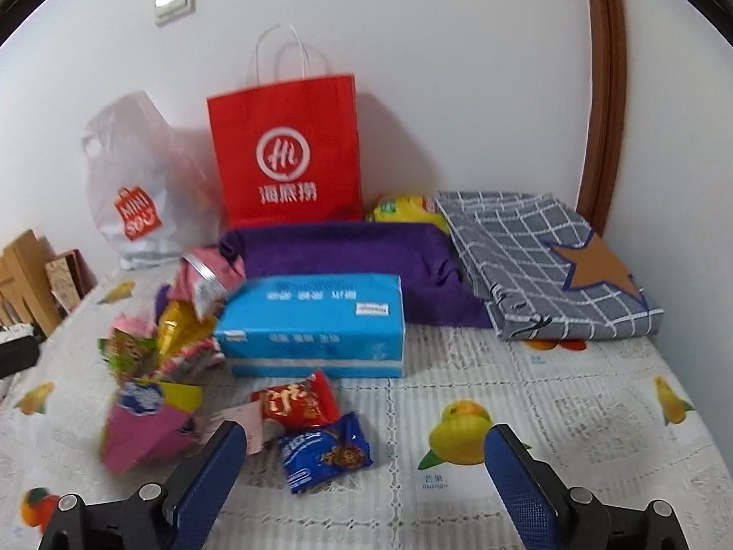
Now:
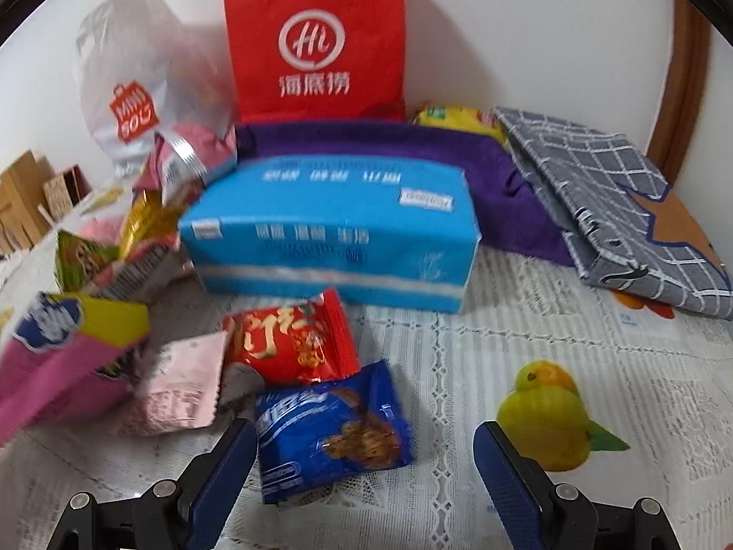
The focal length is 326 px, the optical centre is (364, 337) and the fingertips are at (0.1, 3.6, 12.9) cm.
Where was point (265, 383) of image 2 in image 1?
[285, 429]
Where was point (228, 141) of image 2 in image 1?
[237, 268]
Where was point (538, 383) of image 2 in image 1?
[457, 415]
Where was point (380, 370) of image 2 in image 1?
[351, 417]
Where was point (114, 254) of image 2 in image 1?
[152, 346]
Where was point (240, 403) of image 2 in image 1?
[271, 442]
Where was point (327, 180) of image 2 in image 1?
[310, 299]
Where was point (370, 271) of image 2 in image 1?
[342, 357]
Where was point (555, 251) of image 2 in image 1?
[478, 319]
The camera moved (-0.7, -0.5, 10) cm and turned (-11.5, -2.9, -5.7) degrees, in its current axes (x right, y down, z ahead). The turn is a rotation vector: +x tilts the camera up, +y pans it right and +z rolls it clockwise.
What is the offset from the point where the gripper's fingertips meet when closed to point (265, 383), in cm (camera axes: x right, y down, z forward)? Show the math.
Same point in image 1: (285, 429)
Lens distortion: too large to triangulate
Depth by eye ≈ 13.8 cm
Right of the camera ≈ -4.4 cm
Down from the camera ≈ 2.0 cm
Offset = (right, down, depth) - fingertips = (-4.4, 2.0, 13.8) - (0.1, 3.6, 12.9) = (-4.5, -1.6, 0.9) cm
Would closing now pinch that exact spot? maybe
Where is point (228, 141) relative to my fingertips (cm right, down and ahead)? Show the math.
Same point in image 1: (237, 268)
Lens distortion: too large to triangulate
Depth by eye ≈ 16.6 cm
Right of the camera ≈ -8.7 cm
Down from the camera ≈ -12.4 cm
Offset = (right, down, depth) - fingertips = (-8.7, -12.4, 16.6) - (0.1, 3.6, 12.9) = (-8.8, -16.0, 3.7) cm
Would closing now pinch that exact spot? no
